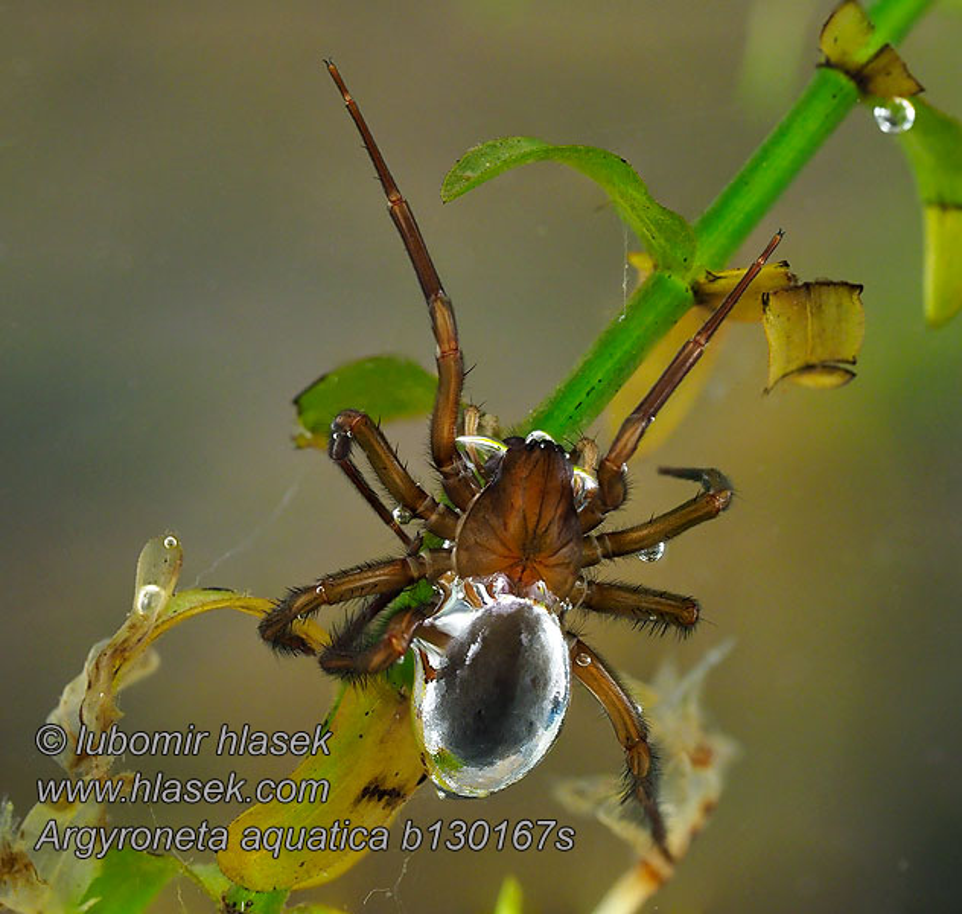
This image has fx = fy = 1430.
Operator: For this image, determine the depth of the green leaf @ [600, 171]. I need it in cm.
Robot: 4.6 cm
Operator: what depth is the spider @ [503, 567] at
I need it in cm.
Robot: 5.0 cm
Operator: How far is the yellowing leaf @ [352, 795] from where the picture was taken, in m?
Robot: 0.044 m
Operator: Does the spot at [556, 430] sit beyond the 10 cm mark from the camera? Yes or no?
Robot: No
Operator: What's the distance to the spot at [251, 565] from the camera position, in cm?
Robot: 6.5 cm
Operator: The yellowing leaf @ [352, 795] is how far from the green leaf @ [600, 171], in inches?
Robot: 0.8 in
